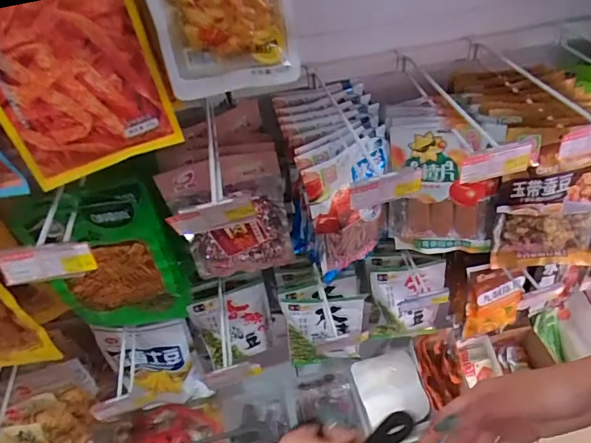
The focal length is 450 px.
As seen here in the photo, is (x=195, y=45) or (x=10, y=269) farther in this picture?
(x=10, y=269)

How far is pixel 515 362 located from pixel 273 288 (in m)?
0.62

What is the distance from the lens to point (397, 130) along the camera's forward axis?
603mm

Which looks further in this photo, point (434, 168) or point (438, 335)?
point (438, 335)

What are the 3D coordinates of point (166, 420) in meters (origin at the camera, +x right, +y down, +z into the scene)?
(-0.295, 0.461, 1.059)

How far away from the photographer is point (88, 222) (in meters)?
0.59

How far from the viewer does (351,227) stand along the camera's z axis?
2.177ft

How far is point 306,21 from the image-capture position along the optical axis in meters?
0.61

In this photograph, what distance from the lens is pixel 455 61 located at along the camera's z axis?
67.6 cm

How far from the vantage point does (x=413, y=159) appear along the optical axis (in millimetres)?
629

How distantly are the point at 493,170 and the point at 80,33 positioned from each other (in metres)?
0.45

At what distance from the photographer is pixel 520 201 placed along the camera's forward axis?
0.62 m

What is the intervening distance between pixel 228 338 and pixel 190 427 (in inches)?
13.03

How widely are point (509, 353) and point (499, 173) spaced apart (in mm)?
715

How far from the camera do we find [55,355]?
2.325ft

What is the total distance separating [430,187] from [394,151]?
0.08 meters

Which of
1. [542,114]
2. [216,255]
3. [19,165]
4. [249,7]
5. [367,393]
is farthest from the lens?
[367,393]

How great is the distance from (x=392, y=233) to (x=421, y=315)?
0.26 m

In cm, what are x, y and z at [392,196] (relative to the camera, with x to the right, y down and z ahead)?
(11.6, -3.0, 52.7)

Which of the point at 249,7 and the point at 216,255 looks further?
the point at 216,255

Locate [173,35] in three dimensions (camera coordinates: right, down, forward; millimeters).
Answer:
(-113, -173, 427)

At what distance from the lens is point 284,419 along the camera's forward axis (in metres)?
1.02

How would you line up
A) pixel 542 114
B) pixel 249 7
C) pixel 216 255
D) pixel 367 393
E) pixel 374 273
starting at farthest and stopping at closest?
pixel 367 393, pixel 374 273, pixel 216 255, pixel 542 114, pixel 249 7
